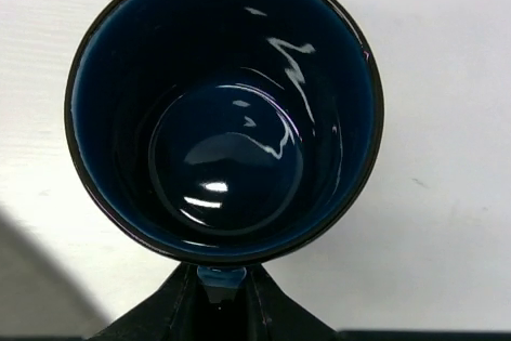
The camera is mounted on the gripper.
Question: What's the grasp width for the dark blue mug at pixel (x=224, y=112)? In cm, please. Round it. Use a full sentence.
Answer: To grasp the dark blue mug at pixel (x=224, y=112), the gripper must open about 9 centimetres.

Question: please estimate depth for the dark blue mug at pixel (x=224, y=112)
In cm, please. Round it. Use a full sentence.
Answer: The photo places the dark blue mug at pixel (x=224, y=112) at a depth of 17 centimetres.

